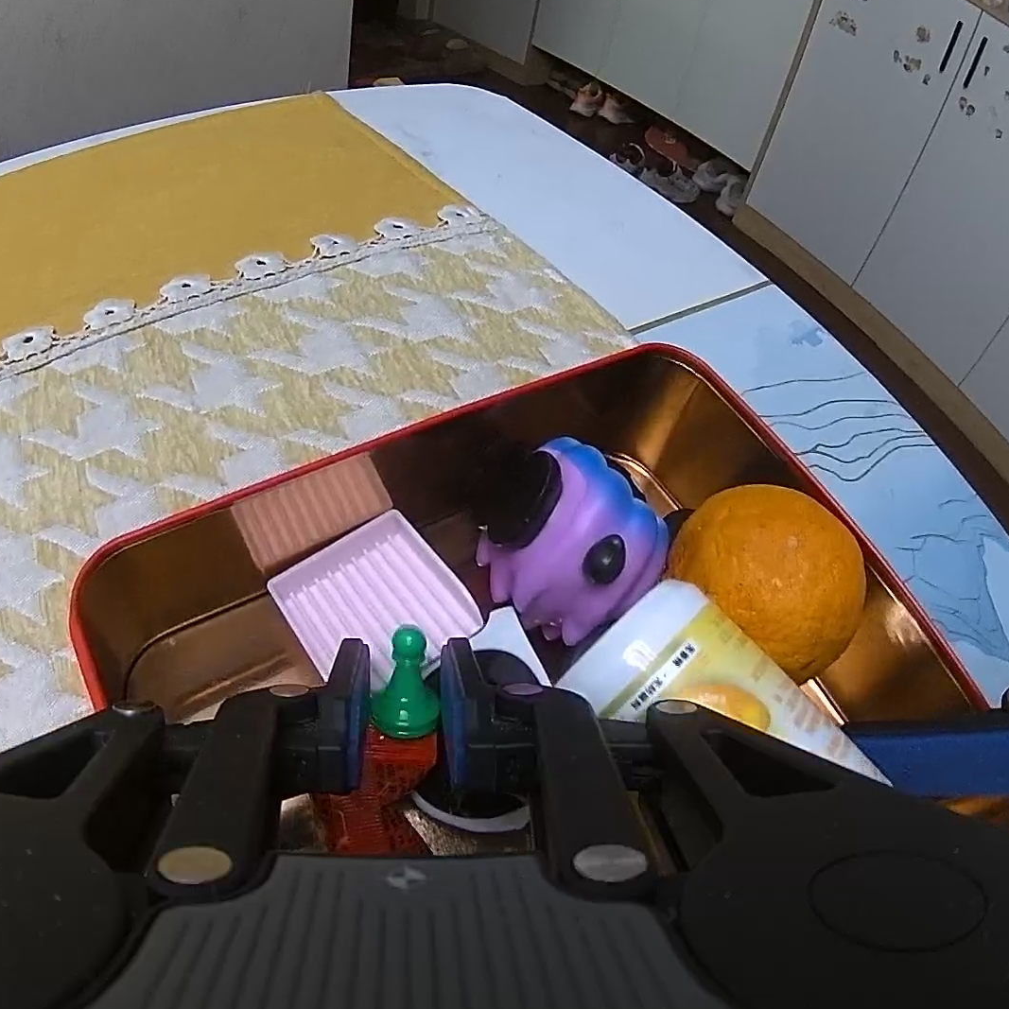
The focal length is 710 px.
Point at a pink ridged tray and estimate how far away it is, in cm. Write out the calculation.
Position in the image: (374, 596)
Opposite edges: (302, 648), (444, 564)
Apparent span = √((444 - 302)² + (648 - 564)²) = 165 px
Real span ≈ 4.3 cm
Depth = focal length × real span / apparent span = 710 × 4.3 / 165 = 18.5 cm
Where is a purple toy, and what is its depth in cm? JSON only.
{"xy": [563, 539], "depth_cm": 16.4}
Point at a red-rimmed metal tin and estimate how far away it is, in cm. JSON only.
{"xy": [317, 482], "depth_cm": 16.5}
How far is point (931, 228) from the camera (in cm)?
130.3
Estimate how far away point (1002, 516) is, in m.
1.287
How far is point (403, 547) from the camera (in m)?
0.194
